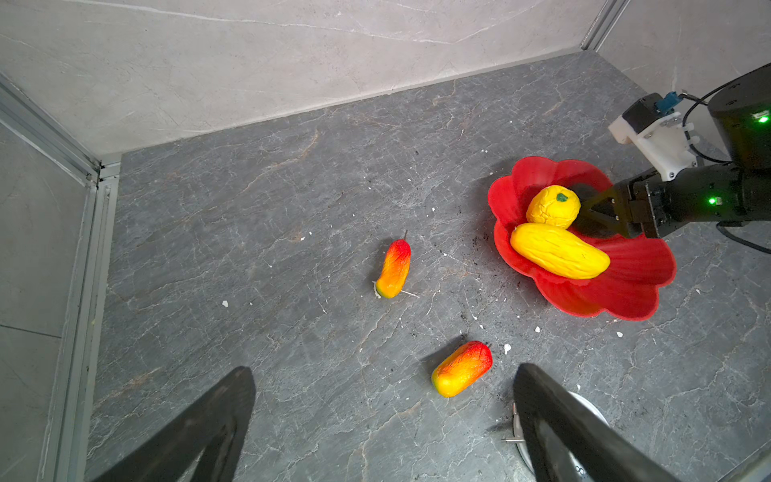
lateral move to align with the red scalloped fruit bowl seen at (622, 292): right by 13.1 in
lateral move to align with the long yellow fruit seen at (544, 243): right by 8.9 in
lateral move to align with the round yellow fruit seen at (555, 206): right by 9.9 in
the red scalloped fruit bowl forward separation from the fingertips along the gripper's pointing direction: 9.2 in
the long yellow fruit seen at (544, 243) along-axis offset from the jaw tips: 10.5 in
